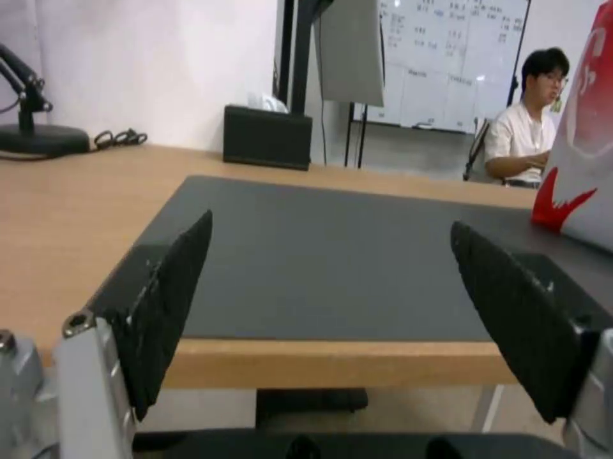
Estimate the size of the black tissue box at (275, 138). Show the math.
Actual size ~ 19.9 cm
Opposite edges: (224, 133), (310, 142)
Size in the image = sqrt((310 - 224)**2 + (142 - 133)**2) = 86 px
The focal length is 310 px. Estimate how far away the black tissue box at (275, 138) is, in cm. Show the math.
Distance = focal length * actual size / size in the image = 310 * 19.9 / 86 = 71.7 cm
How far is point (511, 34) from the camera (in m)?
2.92
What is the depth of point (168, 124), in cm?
80.1
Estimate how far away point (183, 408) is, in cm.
101.8
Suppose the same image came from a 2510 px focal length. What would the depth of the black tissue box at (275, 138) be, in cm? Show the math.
Distance = focal length * actual size / size in the image = 2510 * 19.9 / 86 = 580.8 cm
